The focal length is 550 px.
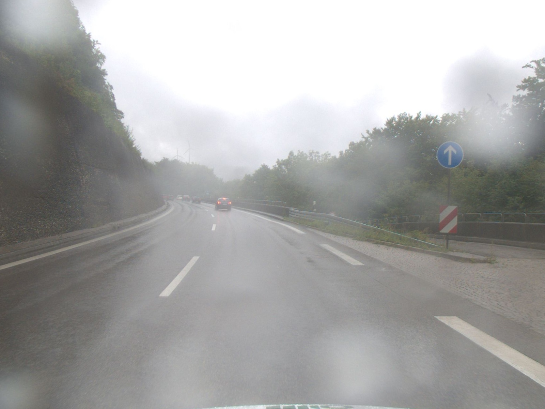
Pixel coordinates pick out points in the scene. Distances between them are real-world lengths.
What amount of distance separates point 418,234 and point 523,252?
4.30 m

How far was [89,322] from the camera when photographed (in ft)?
22.3

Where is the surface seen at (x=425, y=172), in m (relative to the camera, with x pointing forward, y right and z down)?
(16.09, 4.51, -0.90)

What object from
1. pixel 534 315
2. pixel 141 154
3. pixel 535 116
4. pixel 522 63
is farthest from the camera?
pixel 141 154

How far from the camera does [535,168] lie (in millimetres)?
34010

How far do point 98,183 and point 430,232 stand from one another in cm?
1868

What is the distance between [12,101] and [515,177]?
27.7 m

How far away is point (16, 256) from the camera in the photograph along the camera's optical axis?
1420 cm

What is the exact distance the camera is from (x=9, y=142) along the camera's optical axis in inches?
707

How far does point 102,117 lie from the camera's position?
3554 cm

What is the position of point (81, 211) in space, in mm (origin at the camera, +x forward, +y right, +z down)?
(24093, -8301, 269)

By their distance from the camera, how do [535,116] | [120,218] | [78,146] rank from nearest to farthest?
[78,146]
[120,218]
[535,116]

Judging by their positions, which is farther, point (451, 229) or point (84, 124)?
point (84, 124)

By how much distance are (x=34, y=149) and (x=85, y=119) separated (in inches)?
403

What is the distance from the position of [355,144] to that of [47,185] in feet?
176

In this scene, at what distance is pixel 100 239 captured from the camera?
814 inches

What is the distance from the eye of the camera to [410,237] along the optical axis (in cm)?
1786

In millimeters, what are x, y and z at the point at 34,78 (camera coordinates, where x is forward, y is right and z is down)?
(22419, -9645, -4876)

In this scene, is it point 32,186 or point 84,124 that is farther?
point 84,124

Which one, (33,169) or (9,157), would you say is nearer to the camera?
(9,157)

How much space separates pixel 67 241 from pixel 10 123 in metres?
4.25

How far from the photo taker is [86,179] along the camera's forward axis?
2631 centimetres

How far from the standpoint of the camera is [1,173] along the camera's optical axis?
16641 mm
